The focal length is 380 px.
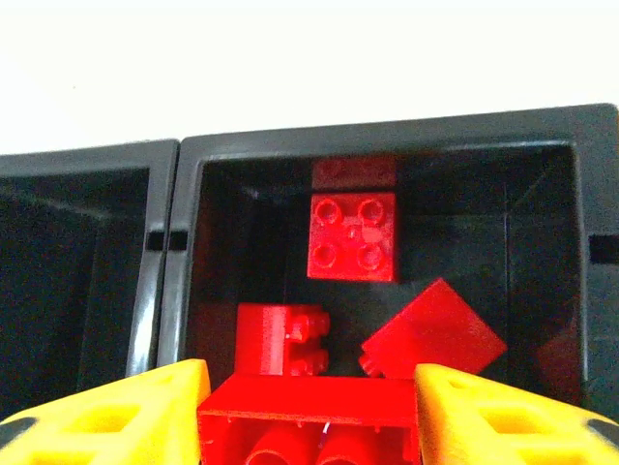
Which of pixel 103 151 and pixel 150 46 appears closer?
pixel 103 151

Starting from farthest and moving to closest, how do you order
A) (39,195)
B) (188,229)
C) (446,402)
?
1. (39,195)
2. (188,229)
3. (446,402)

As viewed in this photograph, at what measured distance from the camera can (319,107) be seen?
19.8 cm

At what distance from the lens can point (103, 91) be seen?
9.78 inches

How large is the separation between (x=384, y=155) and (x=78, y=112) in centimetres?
23.6

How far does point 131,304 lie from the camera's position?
212mm

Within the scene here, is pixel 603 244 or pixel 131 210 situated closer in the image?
pixel 603 244

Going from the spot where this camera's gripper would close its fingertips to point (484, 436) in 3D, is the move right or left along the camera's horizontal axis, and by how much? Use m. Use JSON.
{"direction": "right", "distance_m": 0.027}

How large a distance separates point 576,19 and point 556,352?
6.00 inches

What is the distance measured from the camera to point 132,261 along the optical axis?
21.6cm

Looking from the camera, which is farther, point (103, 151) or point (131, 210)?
point (131, 210)

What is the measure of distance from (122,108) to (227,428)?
0.221m

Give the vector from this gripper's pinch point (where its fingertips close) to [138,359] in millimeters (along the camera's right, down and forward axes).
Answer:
(-53, 2, 22)

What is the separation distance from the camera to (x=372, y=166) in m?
0.112

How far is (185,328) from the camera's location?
11.3cm

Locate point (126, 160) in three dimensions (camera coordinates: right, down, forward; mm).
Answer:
(-63, -26, 129)

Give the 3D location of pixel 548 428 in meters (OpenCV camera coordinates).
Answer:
(0.041, 0.033, 0.065)

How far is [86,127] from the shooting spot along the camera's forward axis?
0.247 meters

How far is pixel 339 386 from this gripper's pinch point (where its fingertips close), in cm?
0.9

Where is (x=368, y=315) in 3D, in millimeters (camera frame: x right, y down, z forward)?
(26, 36, 171)

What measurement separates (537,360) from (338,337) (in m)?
0.082

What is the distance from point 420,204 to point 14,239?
18.6 centimetres

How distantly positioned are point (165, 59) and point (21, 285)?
0.152 m

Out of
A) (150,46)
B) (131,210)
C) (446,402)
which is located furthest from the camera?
(150,46)

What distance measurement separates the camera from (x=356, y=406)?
8.7cm

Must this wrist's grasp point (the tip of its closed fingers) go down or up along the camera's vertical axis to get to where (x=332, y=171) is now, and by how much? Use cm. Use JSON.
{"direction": "up", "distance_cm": 5.6}

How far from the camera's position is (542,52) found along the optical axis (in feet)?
0.553
